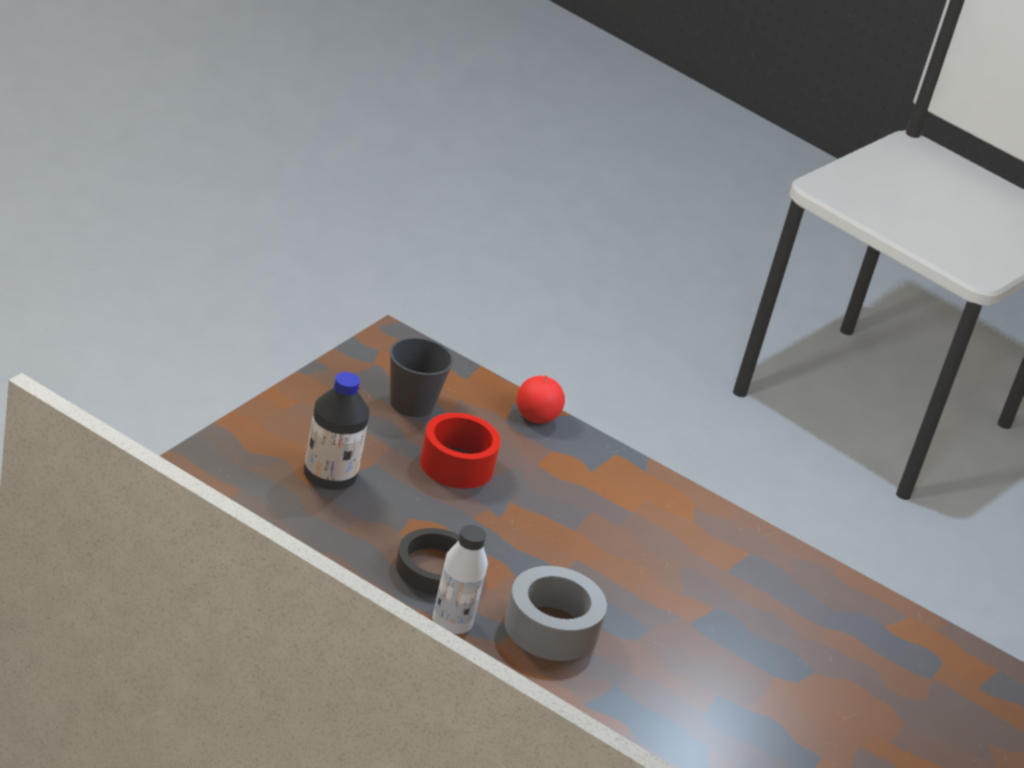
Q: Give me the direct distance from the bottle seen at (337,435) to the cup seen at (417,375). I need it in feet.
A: Around 0.6 feet.
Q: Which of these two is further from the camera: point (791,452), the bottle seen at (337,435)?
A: That's point (791,452).
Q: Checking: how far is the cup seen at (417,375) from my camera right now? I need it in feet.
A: Around 9.3 feet.
